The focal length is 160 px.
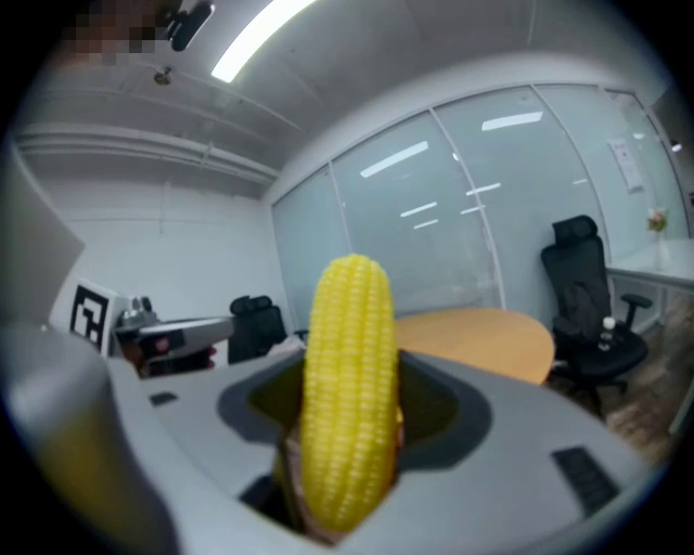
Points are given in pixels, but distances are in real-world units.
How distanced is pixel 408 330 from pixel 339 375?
98.8cm

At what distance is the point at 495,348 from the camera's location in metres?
0.45

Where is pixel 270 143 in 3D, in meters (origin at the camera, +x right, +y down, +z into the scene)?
(-1.263, -2.066, 2.034)

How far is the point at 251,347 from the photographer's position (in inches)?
55.72

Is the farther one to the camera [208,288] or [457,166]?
[208,288]

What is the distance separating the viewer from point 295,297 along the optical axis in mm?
1995

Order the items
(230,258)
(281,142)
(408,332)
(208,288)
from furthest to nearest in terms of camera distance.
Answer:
(281,142)
(230,258)
(208,288)
(408,332)

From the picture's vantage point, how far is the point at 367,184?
53.45 inches

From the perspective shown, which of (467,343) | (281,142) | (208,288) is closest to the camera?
(467,343)

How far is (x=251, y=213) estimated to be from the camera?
2053mm

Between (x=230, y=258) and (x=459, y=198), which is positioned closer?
(x=459, y=198)

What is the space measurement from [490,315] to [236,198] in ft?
9.76

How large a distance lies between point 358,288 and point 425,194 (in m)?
1.31

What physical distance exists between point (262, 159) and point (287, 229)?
1.51 meters

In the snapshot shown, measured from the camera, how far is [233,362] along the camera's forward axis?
1251mm

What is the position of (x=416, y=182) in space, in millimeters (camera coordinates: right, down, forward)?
(524, -715, 1134)

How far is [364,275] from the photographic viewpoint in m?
0.10

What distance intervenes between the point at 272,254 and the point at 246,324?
1.02m

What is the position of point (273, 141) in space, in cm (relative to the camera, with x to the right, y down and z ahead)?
(-121.9, -211.3, 204.5)

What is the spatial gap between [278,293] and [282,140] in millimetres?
2262

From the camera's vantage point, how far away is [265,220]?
2195 mm

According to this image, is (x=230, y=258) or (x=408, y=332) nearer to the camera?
(x=408, y=332)

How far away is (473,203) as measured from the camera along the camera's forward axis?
3.078ft
